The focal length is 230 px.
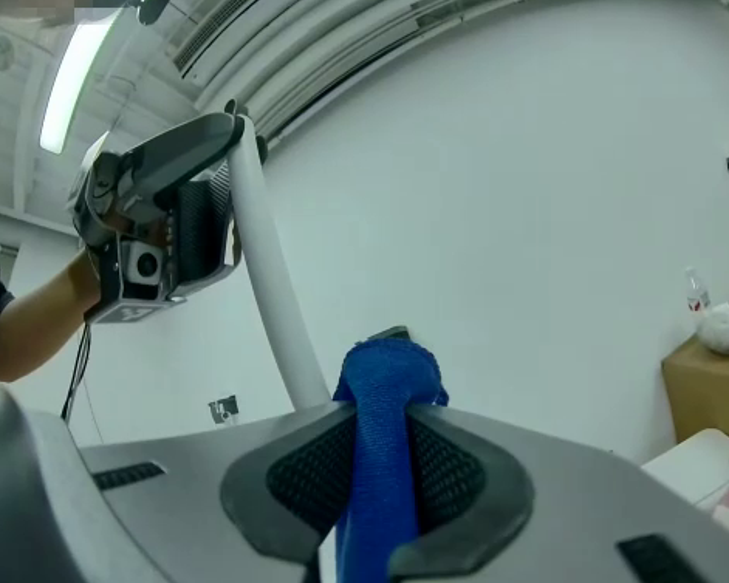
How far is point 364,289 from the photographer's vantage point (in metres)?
0.942

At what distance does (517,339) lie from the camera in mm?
637

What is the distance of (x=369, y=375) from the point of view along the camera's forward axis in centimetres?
10.3

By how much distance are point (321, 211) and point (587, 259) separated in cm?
114.3

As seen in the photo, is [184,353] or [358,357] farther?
[184,353]

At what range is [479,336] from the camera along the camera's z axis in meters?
0.700

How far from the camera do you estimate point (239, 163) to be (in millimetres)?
127

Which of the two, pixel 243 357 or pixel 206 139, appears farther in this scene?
pixel 243 357

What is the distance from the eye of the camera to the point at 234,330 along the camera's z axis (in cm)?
136.6

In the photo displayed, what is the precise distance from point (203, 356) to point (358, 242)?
57.88 inches

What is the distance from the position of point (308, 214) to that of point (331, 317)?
0.572m

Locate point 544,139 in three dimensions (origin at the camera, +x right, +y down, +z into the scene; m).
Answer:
(0.687, -0.598, 0.658)

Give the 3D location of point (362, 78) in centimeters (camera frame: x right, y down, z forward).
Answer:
(-3.9, -139.6, 121.1)

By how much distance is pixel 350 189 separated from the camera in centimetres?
107.3

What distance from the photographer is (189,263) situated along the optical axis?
17.3 centimetres

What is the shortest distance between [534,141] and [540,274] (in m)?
0.548

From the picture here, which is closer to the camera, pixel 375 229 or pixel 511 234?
pixel 511 234

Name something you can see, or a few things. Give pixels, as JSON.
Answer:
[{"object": "white shaft", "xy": [274, 294]}, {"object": "cloth", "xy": [386, 371]}]
